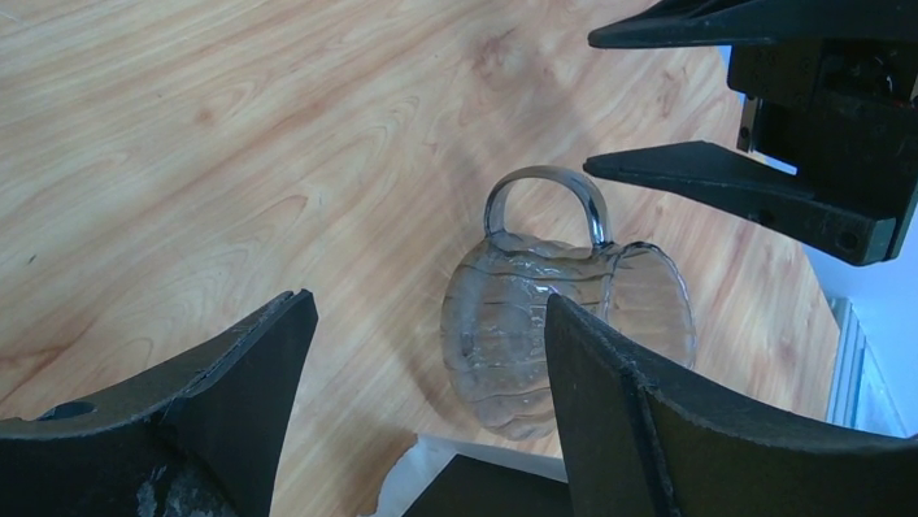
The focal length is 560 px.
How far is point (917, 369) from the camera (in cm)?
77.7
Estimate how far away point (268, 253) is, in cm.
23.8
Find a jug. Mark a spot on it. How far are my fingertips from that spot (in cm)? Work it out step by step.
Where the fingertips would meet: pixel (422, 305), depth ≈ 14.9 cm
Jug: pixel (622, 279), depth ≈ 24.7 cm
Ahead = object depth − fingertip depth = 24.7 − 14.9 = 9.8 cm
Right of the fingertips ≈ 8.7 cm
Down from the fingertips ≈ 0.1 cm
Total distance = √(ahead² + right² + down²) = √(9.8² + 8.7² + 0.1²) = 13.1 cm
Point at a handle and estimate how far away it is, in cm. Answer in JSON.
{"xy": [496, 224], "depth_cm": 31.1}
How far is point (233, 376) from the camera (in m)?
0.094
